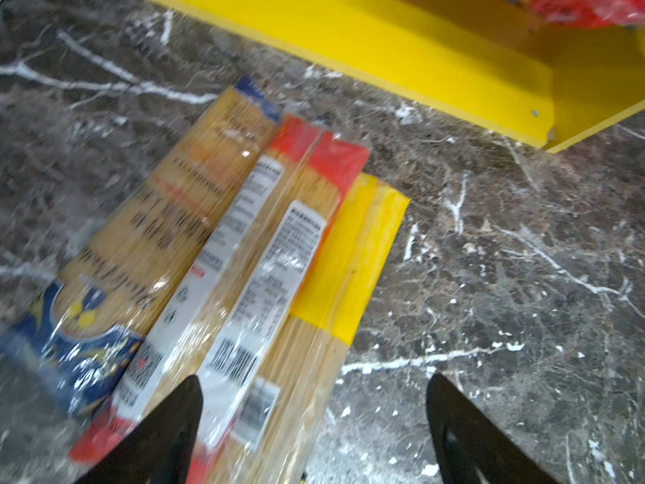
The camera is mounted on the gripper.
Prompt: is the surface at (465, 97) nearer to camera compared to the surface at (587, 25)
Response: no

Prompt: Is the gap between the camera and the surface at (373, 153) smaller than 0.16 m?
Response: no

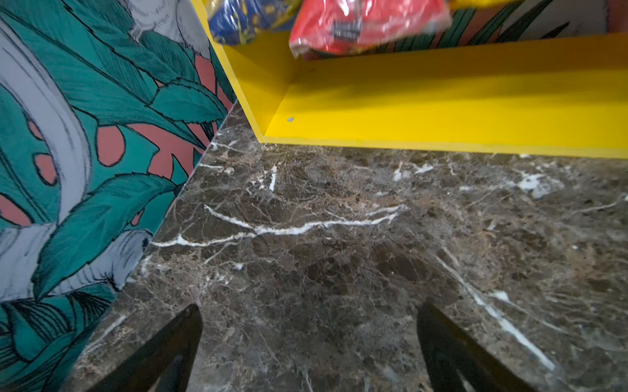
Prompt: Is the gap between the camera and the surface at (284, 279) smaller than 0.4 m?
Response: yes

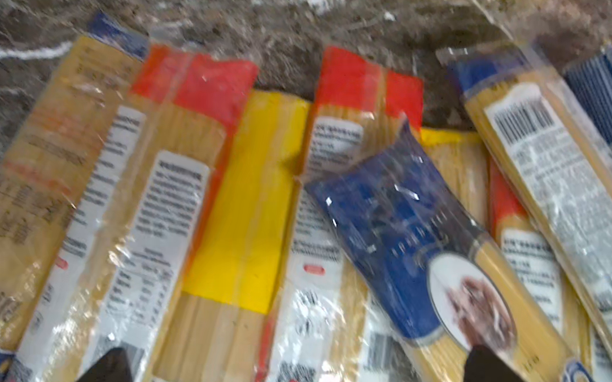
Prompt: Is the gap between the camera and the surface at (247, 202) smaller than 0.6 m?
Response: yes

